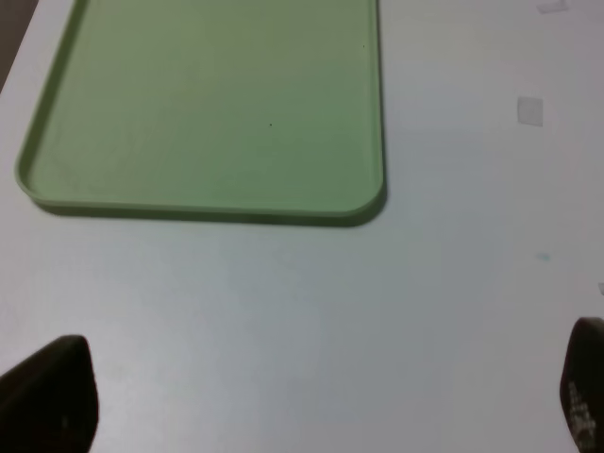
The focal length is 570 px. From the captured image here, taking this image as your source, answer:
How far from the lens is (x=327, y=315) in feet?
1.24

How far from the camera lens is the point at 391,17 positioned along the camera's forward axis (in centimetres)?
52.9

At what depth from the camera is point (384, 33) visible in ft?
1.70

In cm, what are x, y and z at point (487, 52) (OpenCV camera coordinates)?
(16.3, -15.0, 50.7)

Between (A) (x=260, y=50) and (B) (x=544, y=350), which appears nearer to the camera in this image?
(B) (x=544, y=350)

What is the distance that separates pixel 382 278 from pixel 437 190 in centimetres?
8.7

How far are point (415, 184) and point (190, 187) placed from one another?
0.17 meters

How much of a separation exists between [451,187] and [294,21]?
0.701 feet

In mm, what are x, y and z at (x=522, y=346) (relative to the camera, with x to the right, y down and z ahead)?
(141, 79, 369)

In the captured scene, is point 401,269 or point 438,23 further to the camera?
point 438,23

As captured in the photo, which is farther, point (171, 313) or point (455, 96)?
point (455, 96)

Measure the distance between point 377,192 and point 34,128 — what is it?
0.27 meters

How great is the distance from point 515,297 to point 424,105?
177 mm

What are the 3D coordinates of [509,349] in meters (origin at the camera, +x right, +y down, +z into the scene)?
(0.132, 0.080, 0.368)

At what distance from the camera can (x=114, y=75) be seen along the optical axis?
0.48 meters

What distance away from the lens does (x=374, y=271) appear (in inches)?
15.54

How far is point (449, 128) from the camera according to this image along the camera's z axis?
46.2 cm

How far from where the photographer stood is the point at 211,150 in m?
0.44

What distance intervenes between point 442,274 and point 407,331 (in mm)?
50

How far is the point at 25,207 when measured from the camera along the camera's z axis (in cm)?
41.6

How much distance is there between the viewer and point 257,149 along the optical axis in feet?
1.46
